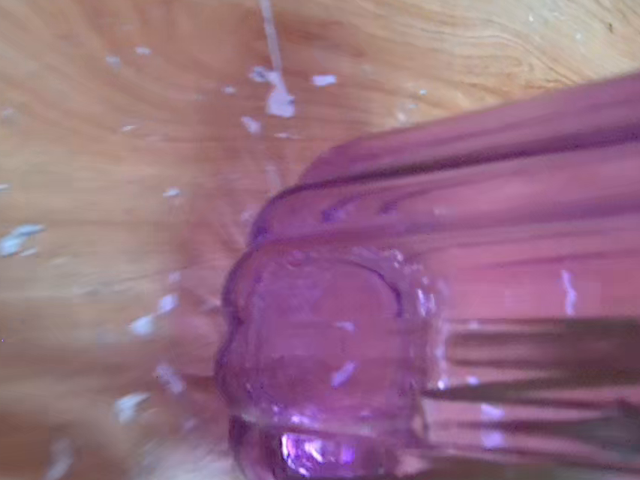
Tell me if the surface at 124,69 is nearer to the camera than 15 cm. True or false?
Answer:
true
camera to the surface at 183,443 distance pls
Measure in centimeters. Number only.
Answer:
11.7
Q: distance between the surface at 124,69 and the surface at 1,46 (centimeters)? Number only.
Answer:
2.8
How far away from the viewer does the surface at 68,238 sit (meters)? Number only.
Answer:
0.106
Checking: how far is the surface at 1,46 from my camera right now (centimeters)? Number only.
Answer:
10.3
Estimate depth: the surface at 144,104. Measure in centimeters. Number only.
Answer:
12.4
